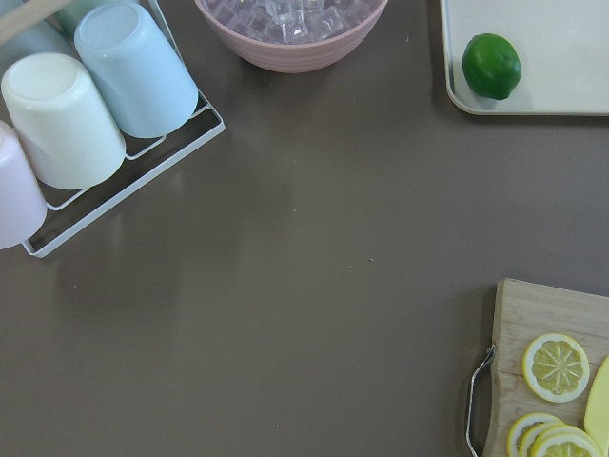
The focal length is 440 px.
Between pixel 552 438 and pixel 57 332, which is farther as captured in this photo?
pixel 57 332

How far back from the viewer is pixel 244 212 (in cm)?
44.5

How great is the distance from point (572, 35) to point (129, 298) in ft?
1.81

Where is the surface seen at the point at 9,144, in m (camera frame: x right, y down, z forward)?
(-0.203, -0.060, 0.303)

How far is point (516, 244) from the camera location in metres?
0.44

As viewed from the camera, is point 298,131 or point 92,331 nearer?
point 92,331

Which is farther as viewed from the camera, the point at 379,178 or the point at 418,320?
the point at 379,178

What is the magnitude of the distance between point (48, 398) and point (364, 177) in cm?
36.4

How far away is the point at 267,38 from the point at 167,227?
0.675ft

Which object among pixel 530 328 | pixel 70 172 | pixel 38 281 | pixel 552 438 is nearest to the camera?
pixel 70 172

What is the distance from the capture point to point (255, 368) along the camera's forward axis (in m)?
0.41

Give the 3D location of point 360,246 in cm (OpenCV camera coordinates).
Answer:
(5.4, 1.5, 43.6)

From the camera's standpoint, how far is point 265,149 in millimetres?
462

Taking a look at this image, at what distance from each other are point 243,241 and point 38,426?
0.807ft

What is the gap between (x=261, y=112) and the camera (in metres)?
0.47

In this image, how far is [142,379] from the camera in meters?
0.41

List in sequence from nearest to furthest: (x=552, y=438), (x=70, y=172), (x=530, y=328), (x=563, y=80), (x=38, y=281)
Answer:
(x=70, y=172) → (x=552, y=438) → (x=530, y=328) → (x=38, y=281) → (x=563, y=80)

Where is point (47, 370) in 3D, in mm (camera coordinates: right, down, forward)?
(-238, 129, 407)

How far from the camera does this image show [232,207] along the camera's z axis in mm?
447

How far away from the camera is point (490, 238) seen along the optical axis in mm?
438

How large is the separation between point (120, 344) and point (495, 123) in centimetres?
43.8

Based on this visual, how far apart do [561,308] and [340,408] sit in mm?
222

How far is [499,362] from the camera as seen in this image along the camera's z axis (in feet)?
1.29
